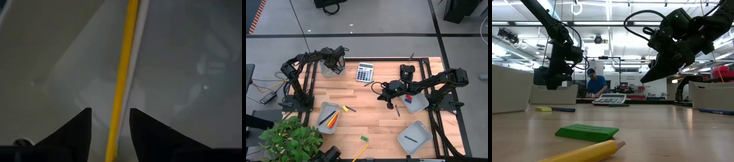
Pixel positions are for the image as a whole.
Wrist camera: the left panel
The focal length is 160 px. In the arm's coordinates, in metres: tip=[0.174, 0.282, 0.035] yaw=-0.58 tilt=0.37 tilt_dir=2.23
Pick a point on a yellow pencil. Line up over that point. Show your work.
Yellow pencil: at (122, 83)
Going straight down, the gripper lands at: (126, 98)
Error right in the image ≈ -0.003 m
Error up in the image ≈ 0.014 m
Image right, in the arm's axes = (cos(yaw), sin(yaw)) = (cos(-0.58), sin(-0.58)) = (0.836, -0.548)
Image up, in the arm's axes = (-sin(yaw), cos(yaw)) = (0.548, 0.836)
Move = error right × image right + error up × image up = -0.003 × (0.836, -0.548) + 0.014 × (0.548, 0.836) = (0.005, 0.013) m
New position = tip + move = (0.174, 0.282) + (0.005, 0.013) = (0.179, 0.295) m
Distance to move = √(0.005² + 0.013²) = 0.014 m
Already lined up (within 0.02 m)? 0.014 < 0.02, so yes
